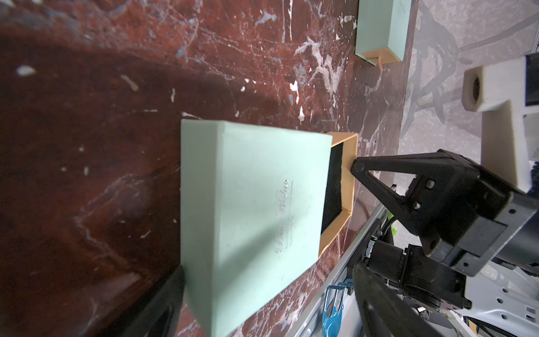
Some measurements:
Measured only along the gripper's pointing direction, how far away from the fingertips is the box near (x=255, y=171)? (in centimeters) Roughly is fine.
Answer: 1 cm
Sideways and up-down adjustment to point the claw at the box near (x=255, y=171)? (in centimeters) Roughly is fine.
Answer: left 1 cm; up 5 cm
